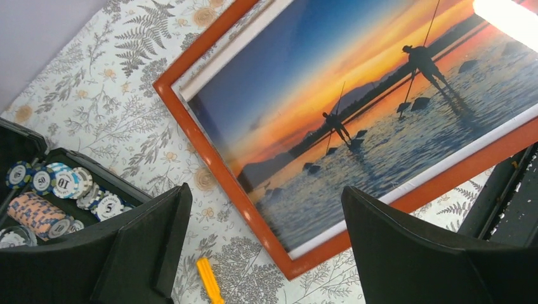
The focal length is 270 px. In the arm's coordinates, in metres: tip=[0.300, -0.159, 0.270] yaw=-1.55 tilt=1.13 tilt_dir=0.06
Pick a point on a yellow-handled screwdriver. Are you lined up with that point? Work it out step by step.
Yellow-handled screwdriver: pixel (202, 264)
Where the gripper would land if it went straight down: (282, 211)
Error right in the picture: about -0.110 m
Error up in the picture: about -0.071 m
Picture right, in the arm's axes = (cos(yaw), sin(yaw)) = (cos(-1.55), sin(-1.55)) = (0.021, -1.000)
Picture up, in the arm's axes = (-sin(yaw), cos(yaw)) = (1.000, 0.021)
Move = error right * picture right + error up * picture up = -0.110 * (0.021, -1.000) + (-0.071) * (1.000, 0.021) = (-0.073, 0.109) m
Goal = tip + move = (0.300, -0.159) + (-0.073, 0.109) = (0.227, -0.050) m
Length of the move = sqrt((-0.073)^2 + 0.109^2) = 0.131 m
Lined up (within 0.02 m)? 0.131 >= 0.02, so no
